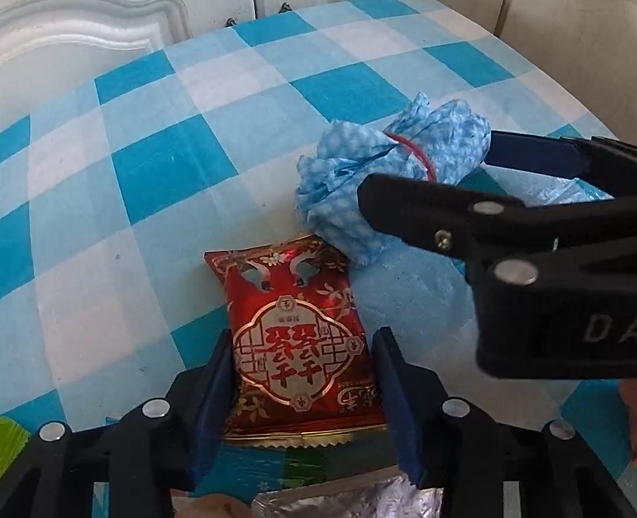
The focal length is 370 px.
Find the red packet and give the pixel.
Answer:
(297,334)

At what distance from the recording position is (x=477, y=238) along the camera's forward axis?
7.4 centimetres

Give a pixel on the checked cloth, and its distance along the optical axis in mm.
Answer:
[169,167], 170 mm

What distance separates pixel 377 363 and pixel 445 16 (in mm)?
328

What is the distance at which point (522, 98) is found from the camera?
21.8 centimetres

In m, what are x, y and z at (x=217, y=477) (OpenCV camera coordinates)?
(-0.034, 0.075, 0.105)

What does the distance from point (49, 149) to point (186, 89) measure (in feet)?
0.322

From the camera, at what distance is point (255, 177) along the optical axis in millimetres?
168

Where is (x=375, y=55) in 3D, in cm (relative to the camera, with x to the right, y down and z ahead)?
(4.1, -14.3, 22.8)

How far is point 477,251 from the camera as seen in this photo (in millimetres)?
70

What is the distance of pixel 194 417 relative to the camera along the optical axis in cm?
7.4

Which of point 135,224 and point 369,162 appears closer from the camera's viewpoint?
point 369,162

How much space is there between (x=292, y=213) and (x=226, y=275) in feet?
0.155

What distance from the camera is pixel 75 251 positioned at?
0.145 metres

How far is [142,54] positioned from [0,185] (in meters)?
0.147

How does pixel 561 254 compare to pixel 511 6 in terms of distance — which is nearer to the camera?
pixel 561 254

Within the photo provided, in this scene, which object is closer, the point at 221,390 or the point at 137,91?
the point at 221,390

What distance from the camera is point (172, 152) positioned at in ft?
0.575

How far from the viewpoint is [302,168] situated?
0.447 ft
